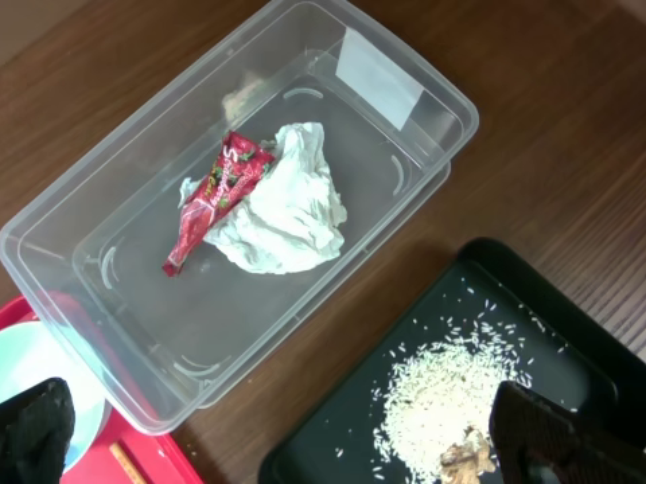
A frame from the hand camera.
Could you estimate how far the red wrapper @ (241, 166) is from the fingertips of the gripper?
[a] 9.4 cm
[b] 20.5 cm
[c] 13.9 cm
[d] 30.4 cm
d
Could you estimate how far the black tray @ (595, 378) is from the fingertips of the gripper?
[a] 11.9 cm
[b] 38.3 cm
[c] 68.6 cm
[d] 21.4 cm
b
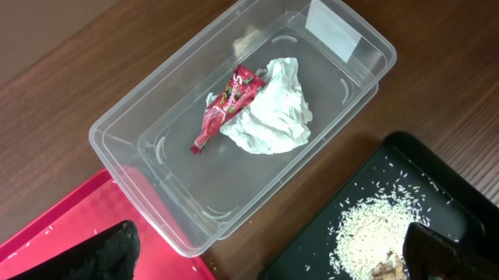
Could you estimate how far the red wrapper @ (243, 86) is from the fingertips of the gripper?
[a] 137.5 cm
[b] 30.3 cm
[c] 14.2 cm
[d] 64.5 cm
b
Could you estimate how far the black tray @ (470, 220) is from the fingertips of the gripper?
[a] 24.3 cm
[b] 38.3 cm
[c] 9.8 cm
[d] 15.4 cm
b
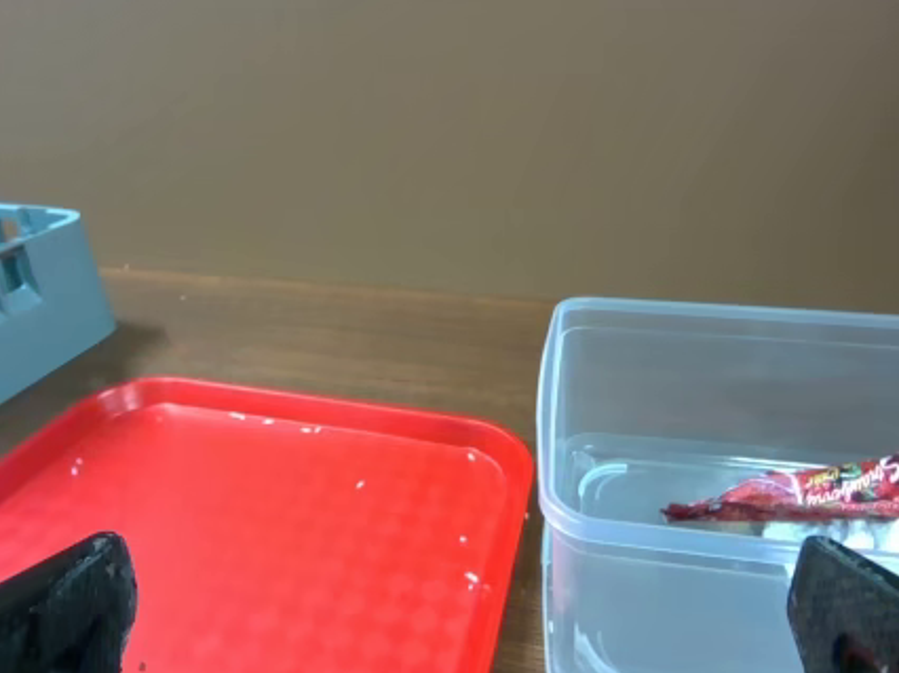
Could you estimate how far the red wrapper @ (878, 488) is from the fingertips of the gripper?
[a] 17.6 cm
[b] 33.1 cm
b
